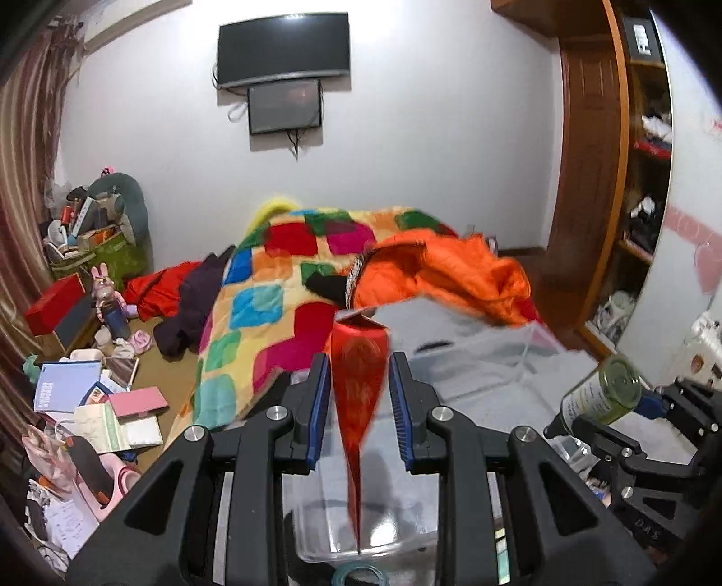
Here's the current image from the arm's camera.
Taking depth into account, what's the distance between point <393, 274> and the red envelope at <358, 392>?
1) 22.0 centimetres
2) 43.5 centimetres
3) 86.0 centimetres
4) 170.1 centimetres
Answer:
2) 43.5 centimetres
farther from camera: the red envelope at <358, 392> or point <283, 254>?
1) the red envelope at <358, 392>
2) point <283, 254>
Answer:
2) point <283, 254>
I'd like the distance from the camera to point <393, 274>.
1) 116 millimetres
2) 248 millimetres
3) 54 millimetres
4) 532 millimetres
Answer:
4) 532 millimetres
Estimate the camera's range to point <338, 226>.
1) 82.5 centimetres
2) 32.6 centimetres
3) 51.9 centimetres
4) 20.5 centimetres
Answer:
1) 82.5 centimetres
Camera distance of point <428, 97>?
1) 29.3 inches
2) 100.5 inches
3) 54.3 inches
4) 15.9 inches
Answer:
3) 54.3 inches
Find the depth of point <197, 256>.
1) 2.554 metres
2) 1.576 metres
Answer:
2) 1.576 metres
